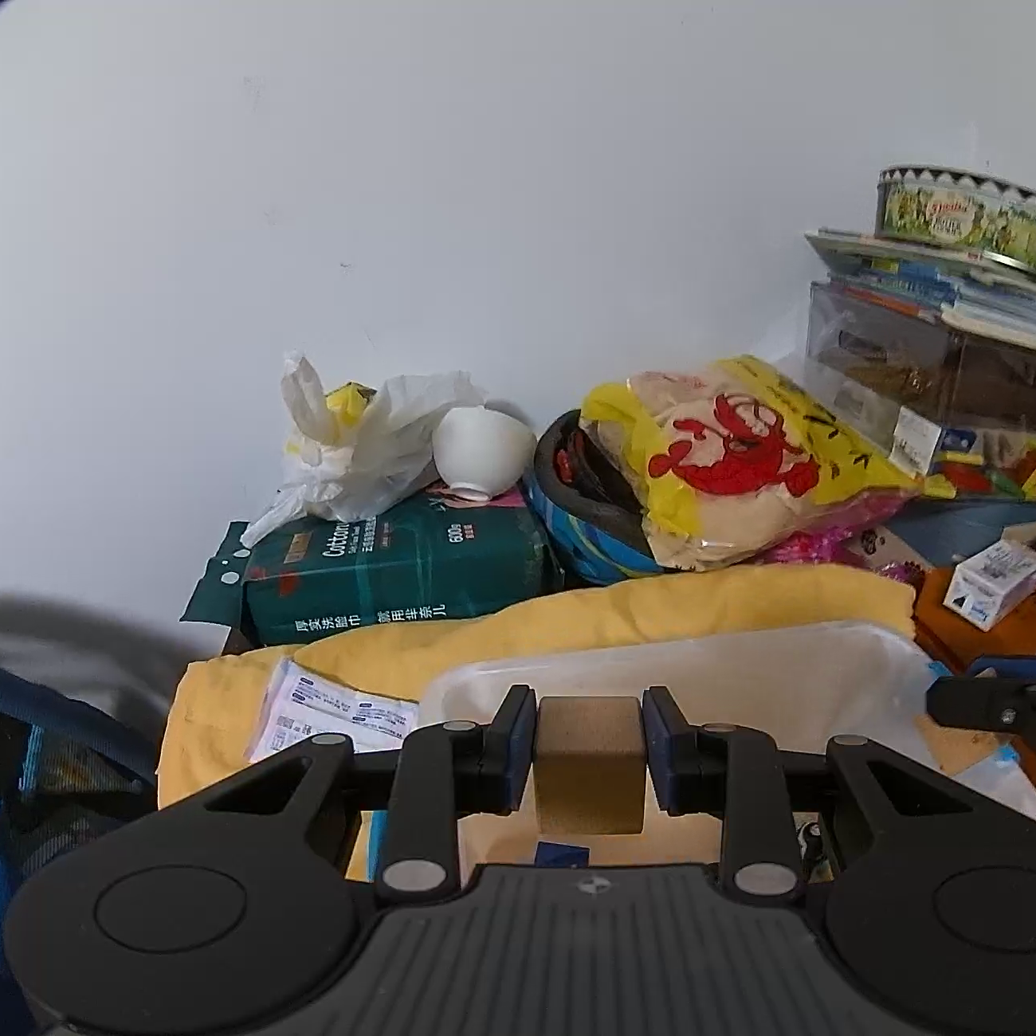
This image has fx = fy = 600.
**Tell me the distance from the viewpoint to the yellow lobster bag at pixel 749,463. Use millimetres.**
442 mm

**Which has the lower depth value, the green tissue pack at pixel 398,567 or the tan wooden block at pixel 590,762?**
the tan wooden block

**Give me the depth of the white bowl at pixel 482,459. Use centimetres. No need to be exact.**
53 cm

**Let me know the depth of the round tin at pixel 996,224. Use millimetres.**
335 mm

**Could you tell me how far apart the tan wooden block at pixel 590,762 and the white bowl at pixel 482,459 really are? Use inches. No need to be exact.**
17 in

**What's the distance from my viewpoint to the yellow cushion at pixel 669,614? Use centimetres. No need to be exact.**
47 cm

